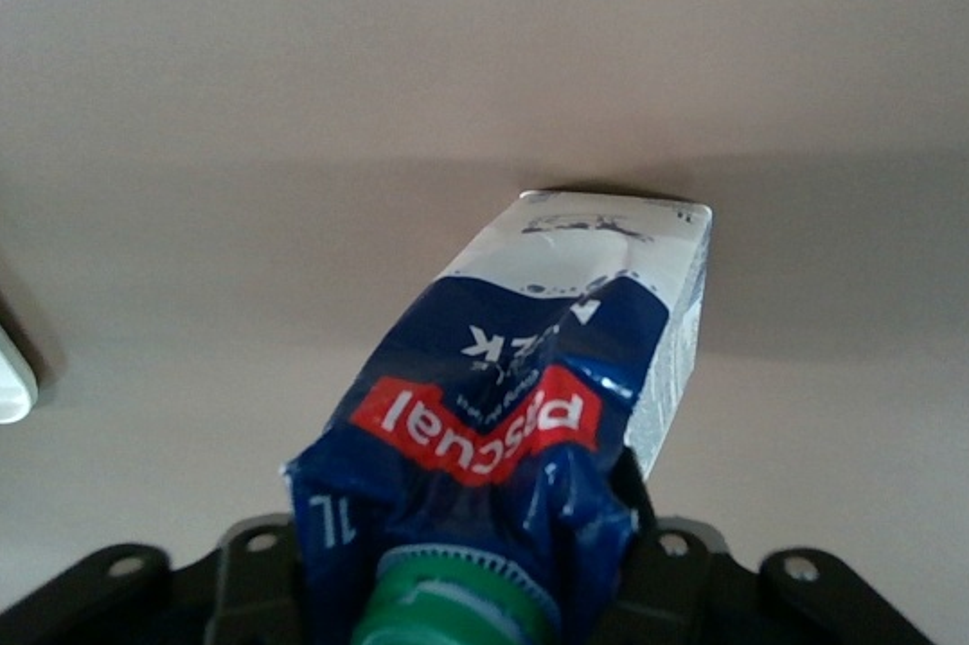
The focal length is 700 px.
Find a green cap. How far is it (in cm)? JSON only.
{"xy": [437, 606], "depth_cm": 10.1}
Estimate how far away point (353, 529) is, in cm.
11.1
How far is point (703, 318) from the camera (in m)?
0.30
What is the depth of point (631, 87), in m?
0.25
